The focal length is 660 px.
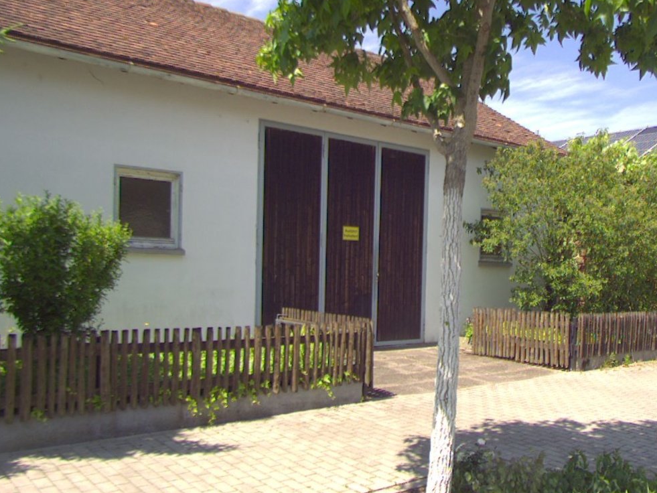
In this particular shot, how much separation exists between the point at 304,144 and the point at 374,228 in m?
1.73

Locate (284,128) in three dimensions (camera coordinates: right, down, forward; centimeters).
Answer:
(-60, -162, 972)

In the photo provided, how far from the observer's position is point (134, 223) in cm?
862

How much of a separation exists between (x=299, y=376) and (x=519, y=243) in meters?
7.40

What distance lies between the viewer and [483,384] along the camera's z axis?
8.02 metres

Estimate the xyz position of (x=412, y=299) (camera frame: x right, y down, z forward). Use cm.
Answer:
(142, 84, 1103)

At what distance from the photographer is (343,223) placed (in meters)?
10.2

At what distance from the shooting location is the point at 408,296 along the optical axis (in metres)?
11.0

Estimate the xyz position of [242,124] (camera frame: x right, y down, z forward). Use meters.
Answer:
(-1.16, -1.60, 9.37)

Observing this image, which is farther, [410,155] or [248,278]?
[410,155]

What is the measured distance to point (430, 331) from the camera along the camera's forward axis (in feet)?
37.0

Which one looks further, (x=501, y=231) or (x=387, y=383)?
(x=501, y=231)

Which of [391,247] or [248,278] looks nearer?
[248,278]

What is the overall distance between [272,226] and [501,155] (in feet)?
16.5

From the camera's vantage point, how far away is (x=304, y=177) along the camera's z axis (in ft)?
32.2

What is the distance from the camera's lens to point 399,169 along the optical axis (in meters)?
10.9

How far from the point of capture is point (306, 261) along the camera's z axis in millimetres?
9844

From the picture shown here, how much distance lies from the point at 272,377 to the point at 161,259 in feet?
10.2

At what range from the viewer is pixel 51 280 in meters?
5.67

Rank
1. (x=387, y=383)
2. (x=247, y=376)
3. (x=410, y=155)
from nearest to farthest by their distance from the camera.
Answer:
1. (x=247, y=376)
2. (x=387, y=383)
3. (x=410, y=155)

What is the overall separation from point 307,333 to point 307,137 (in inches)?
144

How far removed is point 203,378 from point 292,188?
421 cm

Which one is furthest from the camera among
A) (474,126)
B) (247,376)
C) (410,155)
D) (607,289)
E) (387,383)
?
(410,155)
